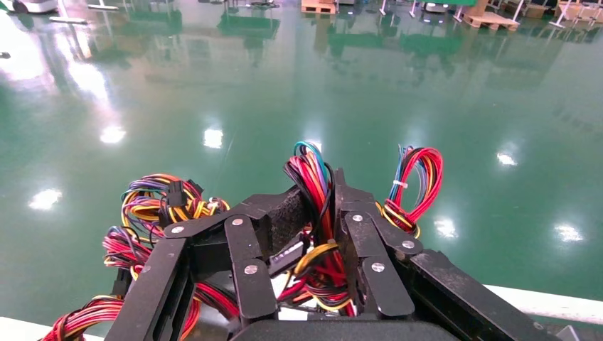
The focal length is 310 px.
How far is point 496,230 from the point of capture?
169.0cm

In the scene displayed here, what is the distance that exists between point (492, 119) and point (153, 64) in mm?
3190

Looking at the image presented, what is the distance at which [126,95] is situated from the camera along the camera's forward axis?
2.509 m

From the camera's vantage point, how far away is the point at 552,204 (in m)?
1.878

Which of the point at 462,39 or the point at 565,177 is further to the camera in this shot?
the point at 462,39

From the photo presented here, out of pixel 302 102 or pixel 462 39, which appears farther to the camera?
pixel 462 39

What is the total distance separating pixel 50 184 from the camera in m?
1.664

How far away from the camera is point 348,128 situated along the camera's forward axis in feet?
7.924

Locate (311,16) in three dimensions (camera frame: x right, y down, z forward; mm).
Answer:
(125, -2466, 4833)

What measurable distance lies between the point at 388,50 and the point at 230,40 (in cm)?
194.9

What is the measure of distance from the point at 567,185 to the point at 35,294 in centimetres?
291.4

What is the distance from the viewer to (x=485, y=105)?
284.4 centimetres

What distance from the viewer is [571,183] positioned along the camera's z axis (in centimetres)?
203.4

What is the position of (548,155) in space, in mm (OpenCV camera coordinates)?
(1808, -139, 2269)

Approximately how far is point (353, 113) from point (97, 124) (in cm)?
191.7

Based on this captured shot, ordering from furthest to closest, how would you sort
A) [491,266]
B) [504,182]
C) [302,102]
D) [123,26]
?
[123,26] → [302,102] → [504,182] → [491,266]

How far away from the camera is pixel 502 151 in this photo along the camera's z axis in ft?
7.446

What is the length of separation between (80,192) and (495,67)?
4157 mm

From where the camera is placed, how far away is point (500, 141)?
236.9 centimetres

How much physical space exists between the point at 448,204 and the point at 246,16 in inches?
161.45

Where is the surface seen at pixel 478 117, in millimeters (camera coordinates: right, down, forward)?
(1511, -488, 2660)

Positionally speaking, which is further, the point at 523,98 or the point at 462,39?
the point at 462,39

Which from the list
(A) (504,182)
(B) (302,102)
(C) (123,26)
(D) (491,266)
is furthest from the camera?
(C) (123,26)
